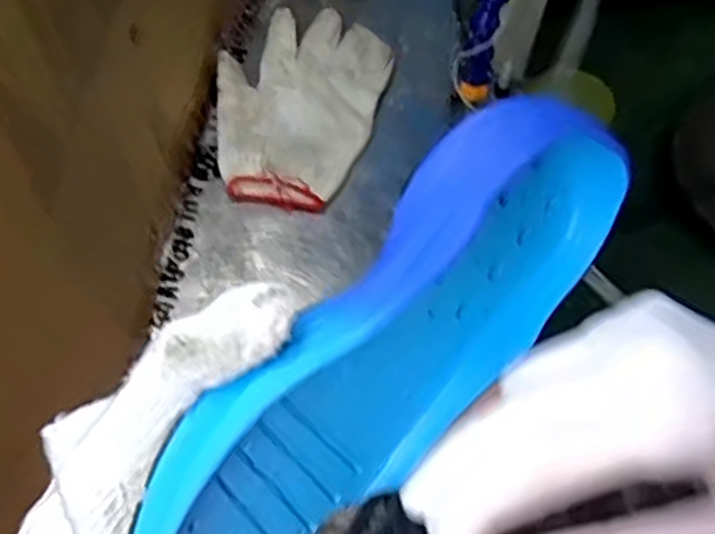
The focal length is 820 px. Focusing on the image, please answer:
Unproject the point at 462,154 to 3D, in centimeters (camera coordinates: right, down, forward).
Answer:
(3.8, -4.1, 30.3)

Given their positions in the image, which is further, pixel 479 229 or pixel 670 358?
pixel 479 229

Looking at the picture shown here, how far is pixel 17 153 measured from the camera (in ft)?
1.197

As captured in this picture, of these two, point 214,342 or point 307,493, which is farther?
point 307,493

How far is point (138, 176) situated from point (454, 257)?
0.283 metres

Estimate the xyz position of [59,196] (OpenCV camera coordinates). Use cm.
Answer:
(-15.1, -3.6, 40.5)

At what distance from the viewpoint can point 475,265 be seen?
312mm

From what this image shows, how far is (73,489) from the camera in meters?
0.252

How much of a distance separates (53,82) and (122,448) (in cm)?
21.7

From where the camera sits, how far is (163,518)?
0.813ft

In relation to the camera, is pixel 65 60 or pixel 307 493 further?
pixel 65 60

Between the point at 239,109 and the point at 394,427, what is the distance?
39.2 cm

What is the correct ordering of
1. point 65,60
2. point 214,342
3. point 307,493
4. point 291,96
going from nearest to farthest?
point 214,342 → point 307,493 → point 65,60 → point 291,96

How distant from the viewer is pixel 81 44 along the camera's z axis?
42.4cm

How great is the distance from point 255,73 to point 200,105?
0.059 metres

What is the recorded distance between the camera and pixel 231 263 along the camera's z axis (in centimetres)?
59.1

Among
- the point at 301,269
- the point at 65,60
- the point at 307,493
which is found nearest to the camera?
the point at 307,493

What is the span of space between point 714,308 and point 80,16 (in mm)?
1377

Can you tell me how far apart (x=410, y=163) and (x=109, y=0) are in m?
0.269

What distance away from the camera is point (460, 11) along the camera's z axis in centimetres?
74.1

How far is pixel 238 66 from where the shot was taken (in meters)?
0.655

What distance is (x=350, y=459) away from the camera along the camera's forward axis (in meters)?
0.308

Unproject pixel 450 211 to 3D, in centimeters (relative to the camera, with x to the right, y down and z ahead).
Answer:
(3.3, -2.0, 30.2)
